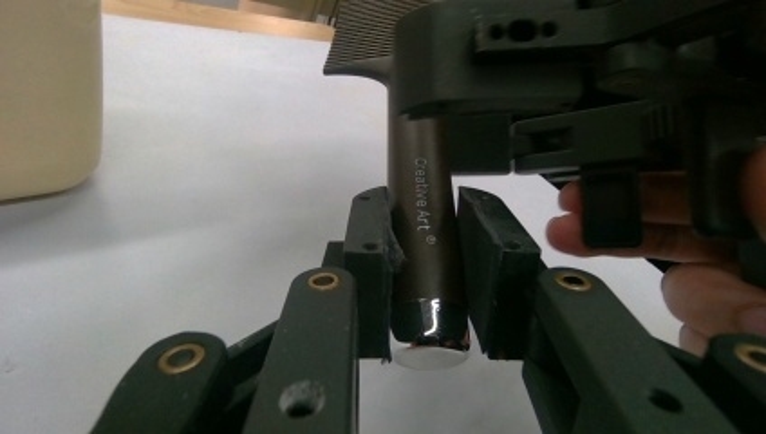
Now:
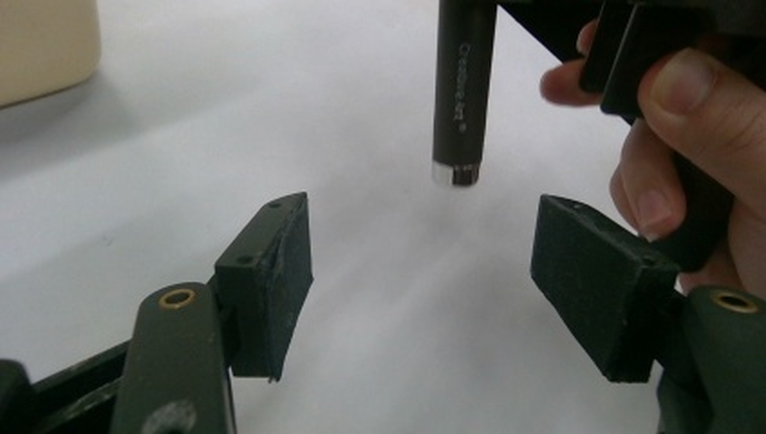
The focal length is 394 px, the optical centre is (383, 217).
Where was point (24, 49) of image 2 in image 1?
[7, 151]
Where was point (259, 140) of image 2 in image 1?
[240, 264]
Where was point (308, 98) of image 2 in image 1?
[306, 228]
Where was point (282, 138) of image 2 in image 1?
[267, 265]
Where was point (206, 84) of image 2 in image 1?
[201, 204]
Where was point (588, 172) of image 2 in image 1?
hidden
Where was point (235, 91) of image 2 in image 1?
[229, 214]
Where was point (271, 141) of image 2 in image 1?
[254, 268]
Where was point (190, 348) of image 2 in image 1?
on the gripper
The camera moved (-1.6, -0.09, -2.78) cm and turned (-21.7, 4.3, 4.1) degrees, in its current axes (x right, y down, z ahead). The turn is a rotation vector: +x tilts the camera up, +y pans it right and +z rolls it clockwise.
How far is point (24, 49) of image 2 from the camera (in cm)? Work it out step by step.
Same point in image 1: (7, 151)
Lens distortion: small
With the camera's turn undone = (7, 151) rotated by (21.7, -4.3, -4.1) degrees = (-127, 1)
Shift in x = -127 - 24 = -151 px
Pixels from centre = -127 - 383 = -510 px
Depth = (focal length * move right - pixels from centre * move ahead) / shift = (394 * (-1.6) - (-510) * (-2.78)) / (-151) = (-630.4 - 1417.8) / (-151) = -2048.2 / (-151) = 13.6 cm
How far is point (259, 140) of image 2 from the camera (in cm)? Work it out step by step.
Same point in image 1: (240, 264)
Lens distortion: small
With the camera's turn undone = (240, 264) rotated by (21.7, -4.3, -4.1) degrees = (200, 123)
Shift in x = 200 - 259 = -59 px
Pixels from centre = 200 - 383 = -183 px
Depth = (focal length * move right - pixels from centre * move ahead) / shift = (394 * (-1.6) - (-183) * (-2.78)) / (-59) = (-630.4 - 508.74) / (-59) = -1139.14 / (-59) = 19.3 cm
